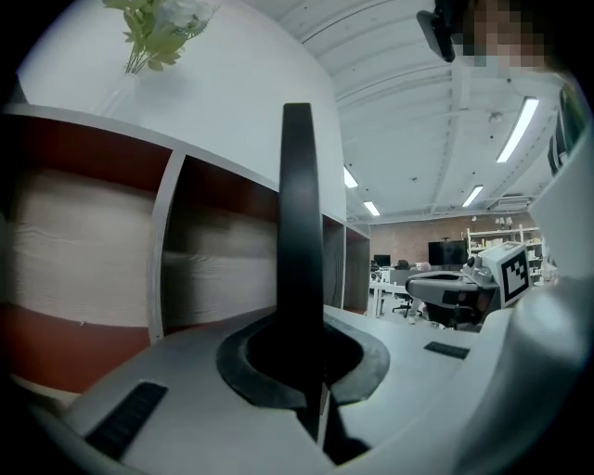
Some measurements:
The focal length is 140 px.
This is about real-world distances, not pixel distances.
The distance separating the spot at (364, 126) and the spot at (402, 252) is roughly 15ft.
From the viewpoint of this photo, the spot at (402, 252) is 15ft away.
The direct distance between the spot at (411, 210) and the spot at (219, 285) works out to 19ft.
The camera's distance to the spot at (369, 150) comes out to 7ft.
